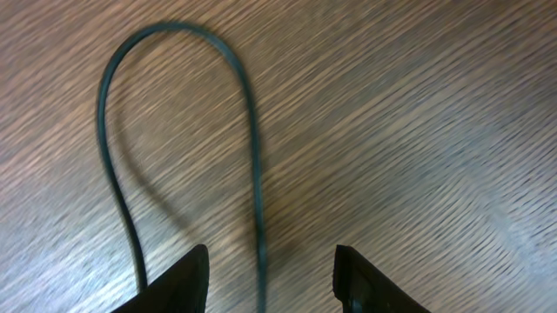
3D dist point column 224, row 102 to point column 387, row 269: 96 millimeters.
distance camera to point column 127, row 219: 117 millimeters.
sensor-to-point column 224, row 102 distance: 118 millimeters.
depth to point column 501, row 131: 116 millimeters.
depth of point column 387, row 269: 114 millimeters.
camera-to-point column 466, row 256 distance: 114 millimeters.
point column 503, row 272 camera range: 113 millimeters.
